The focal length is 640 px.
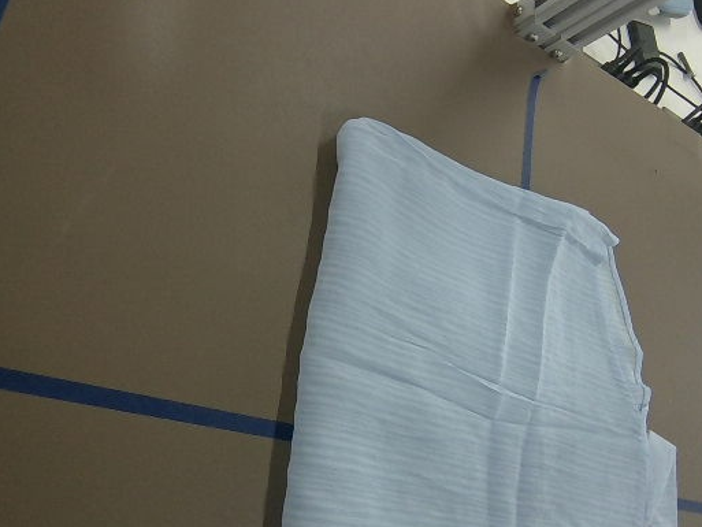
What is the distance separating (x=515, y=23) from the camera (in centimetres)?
56.4

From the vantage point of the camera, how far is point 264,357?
0.378 m

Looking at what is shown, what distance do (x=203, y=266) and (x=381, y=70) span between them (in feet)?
0.689

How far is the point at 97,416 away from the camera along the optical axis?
321 millimetres

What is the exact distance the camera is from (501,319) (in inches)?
19.10

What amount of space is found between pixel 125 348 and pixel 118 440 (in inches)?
1.83

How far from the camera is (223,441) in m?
0.354

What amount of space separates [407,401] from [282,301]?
107mm

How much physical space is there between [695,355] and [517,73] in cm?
32.7

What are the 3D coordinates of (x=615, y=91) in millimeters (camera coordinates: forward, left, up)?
(641, -266, 174)

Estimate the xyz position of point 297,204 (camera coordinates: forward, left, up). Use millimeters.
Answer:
(412, 35, 38)

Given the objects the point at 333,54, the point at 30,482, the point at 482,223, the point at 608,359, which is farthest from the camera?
the point at 608,359

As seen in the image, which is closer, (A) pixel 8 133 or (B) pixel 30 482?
(B) pixel 30 482

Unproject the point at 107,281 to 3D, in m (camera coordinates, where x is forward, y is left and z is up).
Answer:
(0.337, 0.129, -0.009)

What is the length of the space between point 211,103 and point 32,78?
3.94 inches

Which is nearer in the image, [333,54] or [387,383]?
[387,383]

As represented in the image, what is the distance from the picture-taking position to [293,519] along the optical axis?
36.4 centimetres

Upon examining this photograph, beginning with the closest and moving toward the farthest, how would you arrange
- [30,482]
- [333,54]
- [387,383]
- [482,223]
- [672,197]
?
[30,482] → [387,383] → [333,54] → [482,223] → [672,197]

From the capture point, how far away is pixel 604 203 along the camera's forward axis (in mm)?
593

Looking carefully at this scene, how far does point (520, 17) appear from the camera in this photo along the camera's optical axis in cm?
55.9

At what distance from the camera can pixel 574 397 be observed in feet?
1.660

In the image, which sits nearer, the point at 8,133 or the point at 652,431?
the point at 8,133

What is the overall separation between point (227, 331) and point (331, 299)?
71 millimetres
